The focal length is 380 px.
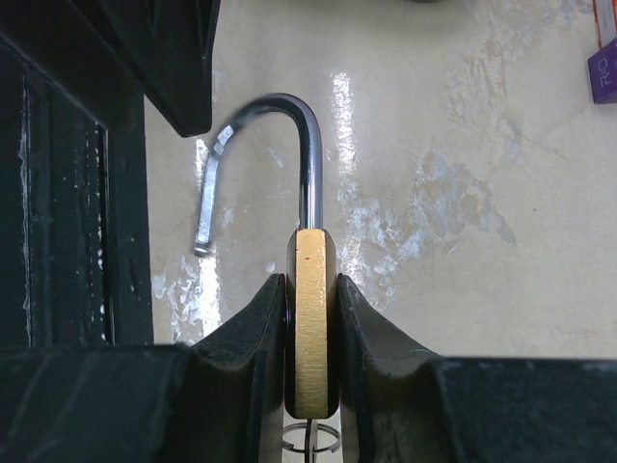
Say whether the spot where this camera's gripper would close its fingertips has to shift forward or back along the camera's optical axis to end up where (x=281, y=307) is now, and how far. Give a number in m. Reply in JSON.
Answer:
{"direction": "back", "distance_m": 0.039}

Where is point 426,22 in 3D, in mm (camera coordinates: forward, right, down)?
(365, 107, -209)

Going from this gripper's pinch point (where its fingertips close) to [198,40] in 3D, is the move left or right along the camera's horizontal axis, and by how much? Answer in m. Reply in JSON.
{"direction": "left", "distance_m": 0.043}

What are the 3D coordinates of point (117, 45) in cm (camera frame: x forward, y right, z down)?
(11.6, -6.2, -5.9)

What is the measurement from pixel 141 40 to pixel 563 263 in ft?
1.259

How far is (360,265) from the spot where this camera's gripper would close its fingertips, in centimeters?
20.2

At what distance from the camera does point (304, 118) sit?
127 millimetres

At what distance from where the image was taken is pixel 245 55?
1.164 feet

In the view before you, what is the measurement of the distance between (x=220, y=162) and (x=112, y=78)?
0.193 metres

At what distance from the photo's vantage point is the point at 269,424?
0.186ft

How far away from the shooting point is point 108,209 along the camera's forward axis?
1.118ft

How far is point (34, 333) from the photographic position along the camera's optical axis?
12.75 inches

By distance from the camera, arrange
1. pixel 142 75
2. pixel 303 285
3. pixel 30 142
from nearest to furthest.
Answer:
pixel 303 285, pixel 142 75, pixel 30 142

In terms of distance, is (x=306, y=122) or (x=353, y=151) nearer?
(x=306, y=122)

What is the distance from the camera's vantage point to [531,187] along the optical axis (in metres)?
0.359

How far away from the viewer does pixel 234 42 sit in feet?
1.165

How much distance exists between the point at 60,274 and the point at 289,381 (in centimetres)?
32.2

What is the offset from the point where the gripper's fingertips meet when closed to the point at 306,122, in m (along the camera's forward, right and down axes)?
(-0.023, -0.002, -0.056)

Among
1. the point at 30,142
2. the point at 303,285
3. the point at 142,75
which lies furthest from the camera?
the point at 30,142

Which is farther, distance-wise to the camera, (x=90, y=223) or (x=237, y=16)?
(x=237, y=16)

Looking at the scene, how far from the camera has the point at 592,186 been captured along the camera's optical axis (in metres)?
0.362

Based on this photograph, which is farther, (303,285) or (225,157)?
(225,157)

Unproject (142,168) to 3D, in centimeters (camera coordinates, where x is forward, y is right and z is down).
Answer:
(34.6, -16.0, -6.3)

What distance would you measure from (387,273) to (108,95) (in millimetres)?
261

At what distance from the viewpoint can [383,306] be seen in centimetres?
34.5

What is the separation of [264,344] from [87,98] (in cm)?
12.8

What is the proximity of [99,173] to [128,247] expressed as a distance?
7.2cm
